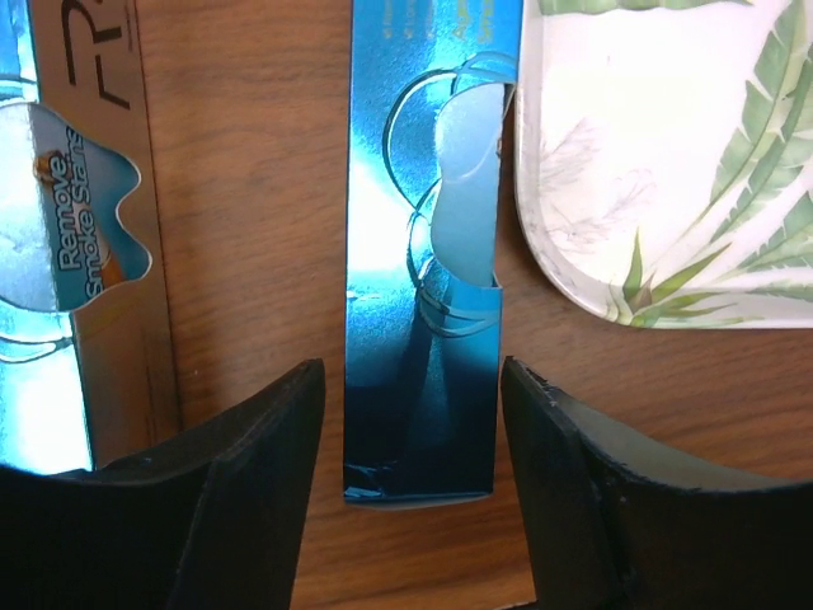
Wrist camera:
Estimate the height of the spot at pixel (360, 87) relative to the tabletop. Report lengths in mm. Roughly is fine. 42 millimetres
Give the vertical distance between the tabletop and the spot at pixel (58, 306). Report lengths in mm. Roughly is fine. 47 millimetres
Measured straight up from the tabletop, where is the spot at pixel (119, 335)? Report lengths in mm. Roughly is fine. 30 millimetres
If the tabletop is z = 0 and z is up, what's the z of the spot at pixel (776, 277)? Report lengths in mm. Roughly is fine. 0 millimetres
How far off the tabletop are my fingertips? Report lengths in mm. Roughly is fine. 22 millimetres
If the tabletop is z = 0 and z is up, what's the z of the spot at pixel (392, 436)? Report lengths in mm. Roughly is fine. 45 millimetres
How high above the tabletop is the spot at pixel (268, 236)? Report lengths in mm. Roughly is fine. 0 millimetres
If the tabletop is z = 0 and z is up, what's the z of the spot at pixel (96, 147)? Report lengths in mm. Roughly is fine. 27 millimetres
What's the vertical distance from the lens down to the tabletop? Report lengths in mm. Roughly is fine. 168 millimetres
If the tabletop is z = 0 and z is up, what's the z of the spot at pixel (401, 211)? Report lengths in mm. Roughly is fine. 41 millimetres
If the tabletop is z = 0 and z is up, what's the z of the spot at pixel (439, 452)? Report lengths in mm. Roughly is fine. 44 millimetres
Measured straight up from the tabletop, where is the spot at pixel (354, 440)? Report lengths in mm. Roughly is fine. 45 millimetres
